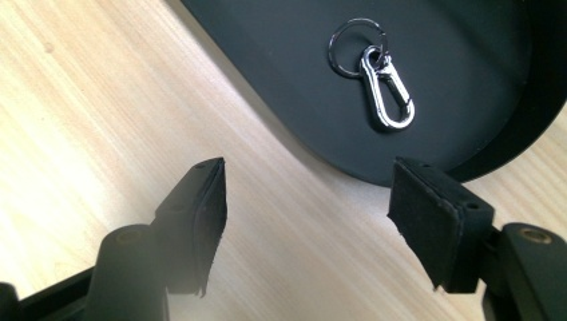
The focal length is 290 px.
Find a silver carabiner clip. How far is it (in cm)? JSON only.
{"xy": [376, 66], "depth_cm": 16.1}
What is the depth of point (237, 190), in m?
0.167
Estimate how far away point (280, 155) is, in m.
0.166
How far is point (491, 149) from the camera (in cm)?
15.5
